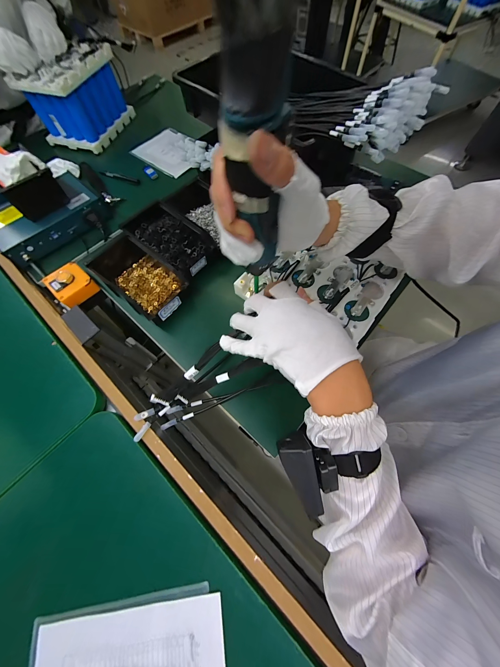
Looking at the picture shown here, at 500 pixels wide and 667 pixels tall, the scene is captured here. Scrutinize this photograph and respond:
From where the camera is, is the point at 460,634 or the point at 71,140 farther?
the point at 71,140

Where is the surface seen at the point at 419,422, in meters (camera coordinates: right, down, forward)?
(0.238, 0.125, 0.330)

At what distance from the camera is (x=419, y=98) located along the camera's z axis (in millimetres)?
419

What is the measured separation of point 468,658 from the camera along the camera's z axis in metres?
0.15

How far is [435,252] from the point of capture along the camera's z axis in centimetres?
25.8

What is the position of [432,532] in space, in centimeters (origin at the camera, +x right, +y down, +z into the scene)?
(19.6, 21.3, 25.2)

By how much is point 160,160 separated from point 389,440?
0.89m

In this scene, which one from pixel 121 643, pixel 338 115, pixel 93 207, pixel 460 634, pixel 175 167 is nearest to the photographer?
pixel 460 634

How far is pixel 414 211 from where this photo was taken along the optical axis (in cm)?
23.5

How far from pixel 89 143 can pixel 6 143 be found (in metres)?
0.30

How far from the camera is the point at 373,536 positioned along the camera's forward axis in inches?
8.03

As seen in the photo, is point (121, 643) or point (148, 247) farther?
point (148, 247)

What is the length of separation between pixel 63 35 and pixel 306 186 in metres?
1.01

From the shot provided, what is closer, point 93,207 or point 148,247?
point 148,247

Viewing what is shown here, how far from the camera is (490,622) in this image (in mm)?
153

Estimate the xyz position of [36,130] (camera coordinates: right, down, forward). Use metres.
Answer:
(-0.713, -0.676, 0.781)

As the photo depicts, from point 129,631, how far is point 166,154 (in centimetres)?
96.4

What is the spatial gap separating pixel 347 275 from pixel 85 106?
86.3 cm

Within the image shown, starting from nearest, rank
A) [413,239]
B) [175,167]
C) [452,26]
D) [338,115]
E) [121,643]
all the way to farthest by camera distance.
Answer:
[413,239] → [121,643] → [338,115] → [175,167] → [452,26]

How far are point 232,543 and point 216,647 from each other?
90mm

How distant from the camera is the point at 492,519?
188 mm

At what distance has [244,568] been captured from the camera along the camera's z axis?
296 mm

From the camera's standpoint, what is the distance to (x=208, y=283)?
0.51m
